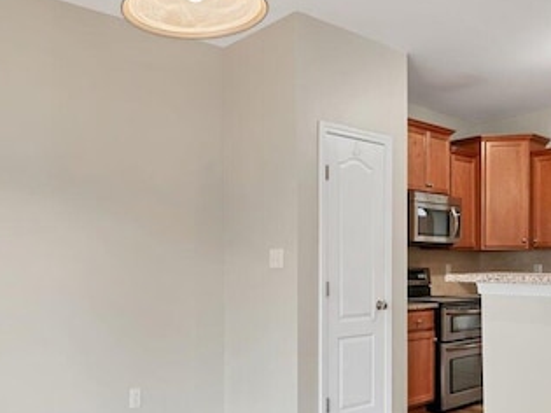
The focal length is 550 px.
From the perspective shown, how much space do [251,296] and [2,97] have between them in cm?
199

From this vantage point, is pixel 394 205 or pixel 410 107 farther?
pixel 410 107

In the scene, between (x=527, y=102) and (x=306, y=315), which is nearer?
(x=306, y=315)

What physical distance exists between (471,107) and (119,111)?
402 cm

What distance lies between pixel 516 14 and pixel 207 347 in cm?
300

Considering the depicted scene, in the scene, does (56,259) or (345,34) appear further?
(345,34)

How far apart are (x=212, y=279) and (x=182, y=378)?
0.73 m

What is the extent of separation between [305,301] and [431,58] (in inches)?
91.2

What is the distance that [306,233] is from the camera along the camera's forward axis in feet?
11.7

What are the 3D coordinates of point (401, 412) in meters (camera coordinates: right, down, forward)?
(0.93, 1.55, 4.15)

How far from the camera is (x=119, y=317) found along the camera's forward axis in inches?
133

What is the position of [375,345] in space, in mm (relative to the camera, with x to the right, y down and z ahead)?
(702, 1007, 4003)

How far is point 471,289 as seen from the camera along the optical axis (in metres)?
6.28

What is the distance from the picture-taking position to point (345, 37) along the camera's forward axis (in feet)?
13.2

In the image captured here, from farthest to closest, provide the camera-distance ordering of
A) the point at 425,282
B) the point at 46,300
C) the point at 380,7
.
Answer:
the point at 425,282 > the point at 380,7 > the point at 46,300

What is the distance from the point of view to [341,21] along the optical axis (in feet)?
12.8

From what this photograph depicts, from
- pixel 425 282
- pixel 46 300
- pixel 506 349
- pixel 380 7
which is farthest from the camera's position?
pixel 425 282

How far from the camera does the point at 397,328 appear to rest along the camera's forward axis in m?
4.16

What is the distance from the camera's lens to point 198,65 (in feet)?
13.2

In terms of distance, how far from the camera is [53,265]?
3124 millimetres

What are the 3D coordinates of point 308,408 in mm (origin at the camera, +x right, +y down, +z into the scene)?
(207, 1297, 3477)

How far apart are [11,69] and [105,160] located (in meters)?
0.74

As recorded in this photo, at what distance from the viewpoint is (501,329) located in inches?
101
